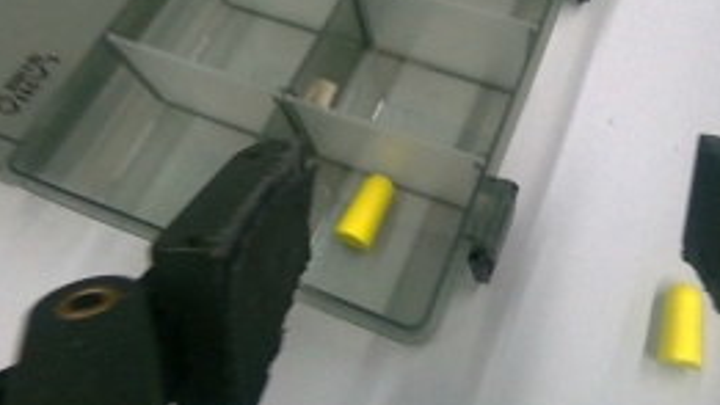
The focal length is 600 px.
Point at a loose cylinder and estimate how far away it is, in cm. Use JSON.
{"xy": [682, 326], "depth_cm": 17.7}
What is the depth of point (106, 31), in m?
0.190
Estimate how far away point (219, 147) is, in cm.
21.7
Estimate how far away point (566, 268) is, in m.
0.197
